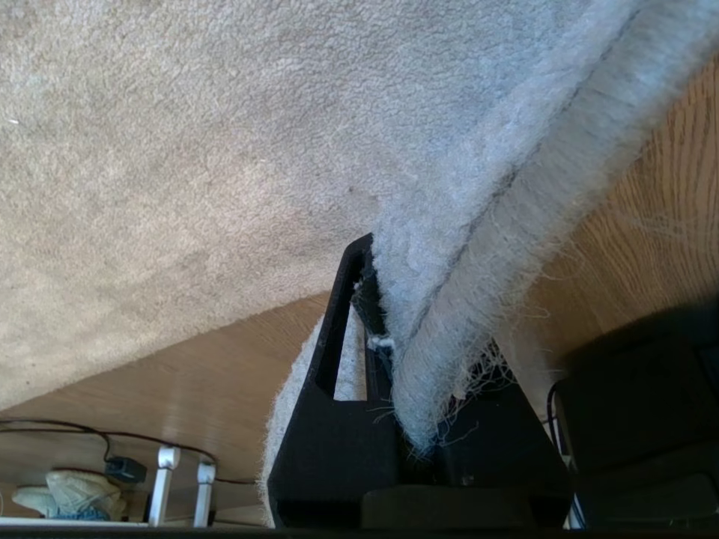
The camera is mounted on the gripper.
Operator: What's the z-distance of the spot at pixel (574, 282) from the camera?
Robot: Maybe 528 millimeters.
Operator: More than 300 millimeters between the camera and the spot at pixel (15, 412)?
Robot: Yes
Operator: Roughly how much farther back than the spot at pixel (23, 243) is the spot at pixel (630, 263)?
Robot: 88 millimeters.
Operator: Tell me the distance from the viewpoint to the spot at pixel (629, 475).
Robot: The spot at pixel (629, 475) sits about 470 millimeters away.
